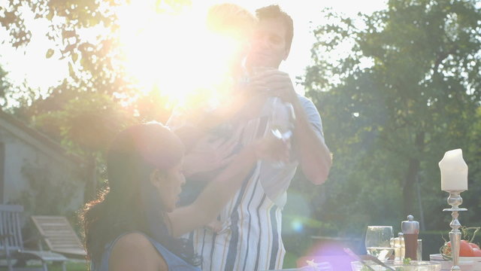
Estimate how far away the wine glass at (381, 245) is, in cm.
359.8
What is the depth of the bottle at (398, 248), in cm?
370.5
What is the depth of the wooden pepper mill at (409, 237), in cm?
360.9
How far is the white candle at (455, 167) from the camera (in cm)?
352.1
